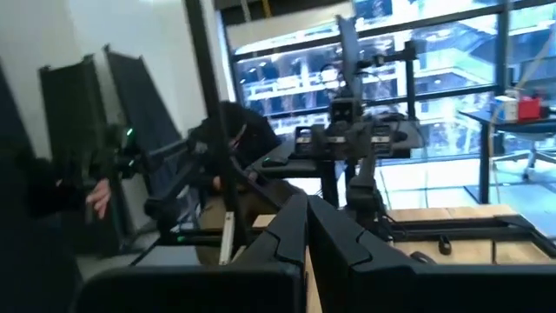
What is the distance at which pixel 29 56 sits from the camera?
7.701 ft

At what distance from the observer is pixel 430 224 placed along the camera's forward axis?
754 mm

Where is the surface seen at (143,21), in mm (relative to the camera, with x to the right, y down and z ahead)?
(-1477, -1432, 2941)

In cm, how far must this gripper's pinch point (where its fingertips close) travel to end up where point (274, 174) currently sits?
121.2

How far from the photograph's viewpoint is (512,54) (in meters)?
3.076

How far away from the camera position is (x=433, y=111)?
3489mm

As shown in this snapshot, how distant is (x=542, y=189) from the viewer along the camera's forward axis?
99.38 inches

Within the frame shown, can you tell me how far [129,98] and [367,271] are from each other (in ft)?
9.509

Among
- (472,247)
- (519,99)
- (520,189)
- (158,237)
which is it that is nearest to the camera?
(472,247)

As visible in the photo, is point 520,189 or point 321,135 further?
point 520,189

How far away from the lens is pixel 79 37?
2361 mm

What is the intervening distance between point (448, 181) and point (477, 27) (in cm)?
181.7

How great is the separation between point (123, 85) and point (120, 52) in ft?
1.479

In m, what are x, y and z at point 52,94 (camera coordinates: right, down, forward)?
(-2.081, -0.564, 2.501)

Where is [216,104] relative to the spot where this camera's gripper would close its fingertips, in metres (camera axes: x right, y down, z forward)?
(-0.179, -0.150, 0.599)

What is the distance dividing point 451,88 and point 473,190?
139.6 cm

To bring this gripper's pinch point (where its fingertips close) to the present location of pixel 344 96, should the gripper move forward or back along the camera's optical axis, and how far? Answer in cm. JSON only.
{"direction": "forward", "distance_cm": 44.9}

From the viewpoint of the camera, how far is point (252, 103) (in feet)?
13.552

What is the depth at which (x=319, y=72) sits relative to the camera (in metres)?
3.810

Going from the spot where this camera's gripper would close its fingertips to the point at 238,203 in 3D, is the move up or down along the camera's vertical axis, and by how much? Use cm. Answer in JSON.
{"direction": "down", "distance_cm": 11.0}

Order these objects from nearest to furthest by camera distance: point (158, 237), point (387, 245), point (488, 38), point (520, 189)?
point (387, 245)
point (158, 237)
point (520, 189)
point (488, 38)

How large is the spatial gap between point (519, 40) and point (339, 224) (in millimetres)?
4108

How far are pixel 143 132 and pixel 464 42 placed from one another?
143.39 inches

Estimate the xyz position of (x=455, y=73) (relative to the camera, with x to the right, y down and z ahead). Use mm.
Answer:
(2064, -1002, 3347)

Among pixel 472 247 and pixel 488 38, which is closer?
pixel 472 247

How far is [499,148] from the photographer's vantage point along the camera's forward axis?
284.5 cm

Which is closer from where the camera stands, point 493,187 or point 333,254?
point 333,254
